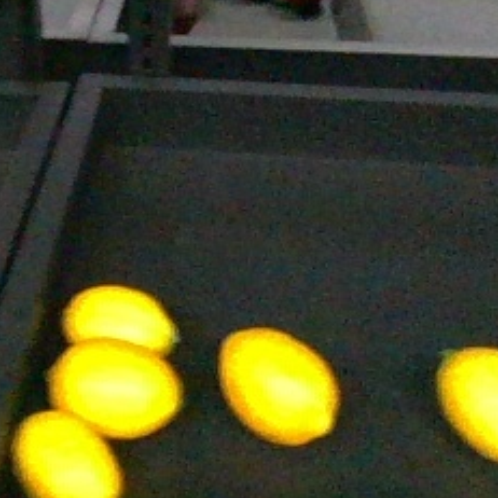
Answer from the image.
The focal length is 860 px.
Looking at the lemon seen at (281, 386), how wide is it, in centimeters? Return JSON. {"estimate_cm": 7.7}
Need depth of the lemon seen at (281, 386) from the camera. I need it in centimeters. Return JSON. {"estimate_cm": 56.7}
